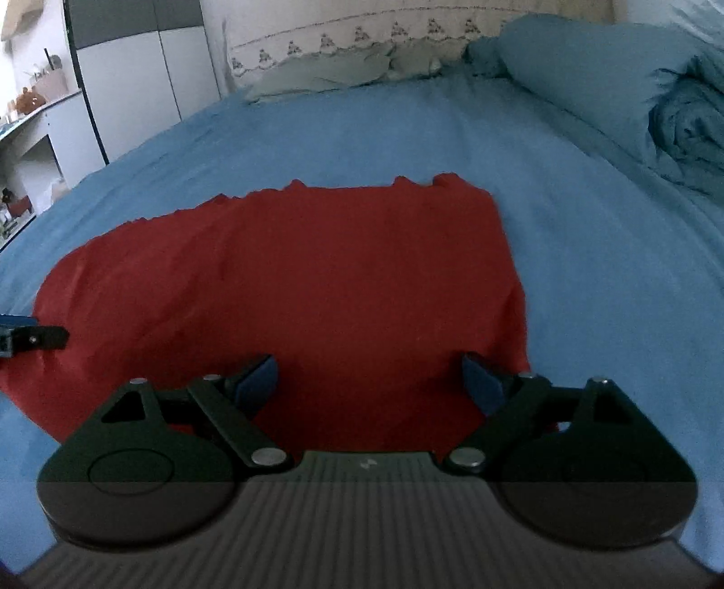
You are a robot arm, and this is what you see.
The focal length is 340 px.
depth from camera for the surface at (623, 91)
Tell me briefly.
0.282 m from the camera.
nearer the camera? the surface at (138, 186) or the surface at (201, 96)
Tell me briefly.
The surface at (138, 186), it seems.
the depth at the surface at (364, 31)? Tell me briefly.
Depth: 1.163 m.
